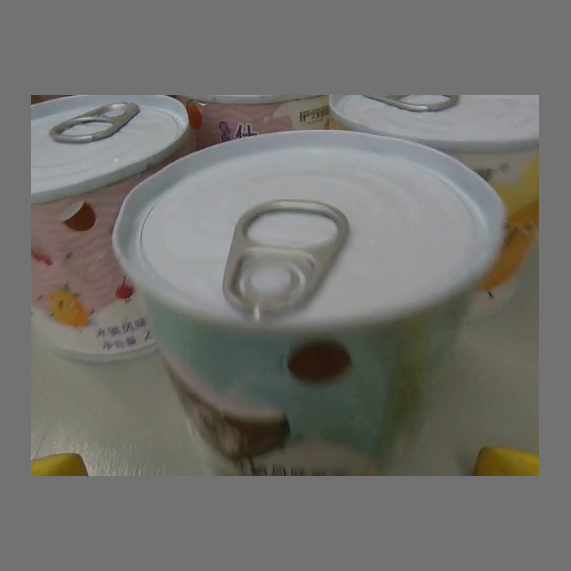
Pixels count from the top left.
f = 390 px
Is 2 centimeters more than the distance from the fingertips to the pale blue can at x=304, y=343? No
